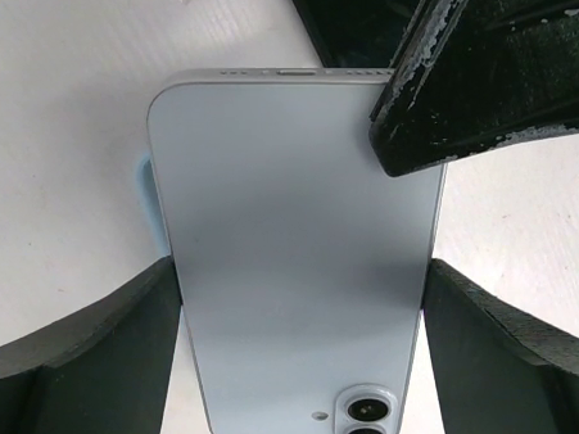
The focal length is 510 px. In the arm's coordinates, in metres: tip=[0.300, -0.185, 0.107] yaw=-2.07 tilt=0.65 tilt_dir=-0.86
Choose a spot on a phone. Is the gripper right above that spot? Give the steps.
Phone: at (299, 245)
Spot straight below the gripper: (304, 270)
Offset right in the image ≈ -0.005 m
Offset up in the image ≈ 0.013 m
Image right, in the arm's axes = (cos(yaw), sin(yaw)) = (cos(-2.07), sin(-2.07)) = (-0.479, -0.878)
Image up, in the arm's axes = (-sin(yaw), cos(yaw)) = (0.878, -0.479)
Move = offset right * image right + offset up * image up = -0.005 * (-0.479, -0.878) + 0.013 * (0.878, -0.479) = (0.014, -0.002) m
Goal = tip + move = (0.300, -0.185) + (0.014, -0.002) = (0.314, -0.187) m
Length of the move = sqrt(0.014^2 + (-0.002)^2) = 0.014 m
Lined up (within 0.02 m)? 0.014 < 0.02, so yes
